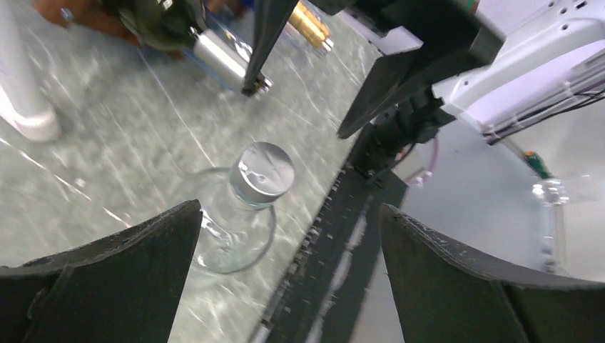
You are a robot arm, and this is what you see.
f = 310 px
A sideways reach starts at the silver cap near (261, 175) and ends at the dark bottle near (167, 23). Which image direction is that, right or left?
1: right 2: left
-> 2
If arms enter from the left and right edges of the photo and the nearer arm always does the grasp, should the left arm take the dark bottle near (167, 23)?
1: no 2: yes
-> 2
If a grayscale depth render shows close things white and distant things black, which would be whiter, the silver cap near (261, 175) or the dark bottle near (167, 23)?
1: the silver cap 2: the dark bottle
-> 1
To make the dark bottle near (167, 23) as far from the camera as the silver cap near (261, 175), which way would the dark bottle near (167, 23) need to move, away from the camera or toward the camera?
1: away from the camera 2: toward the camera
-> 2
